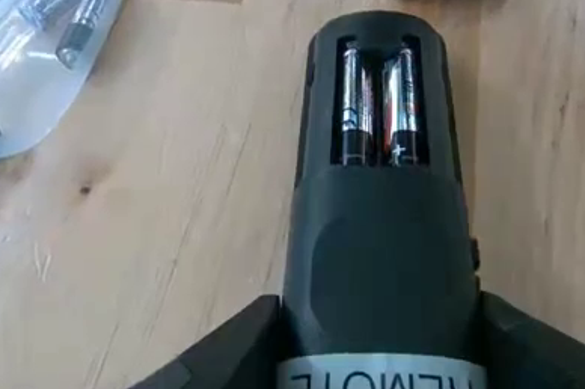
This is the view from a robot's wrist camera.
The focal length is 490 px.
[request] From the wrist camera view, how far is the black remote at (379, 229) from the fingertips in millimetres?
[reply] 22 mm
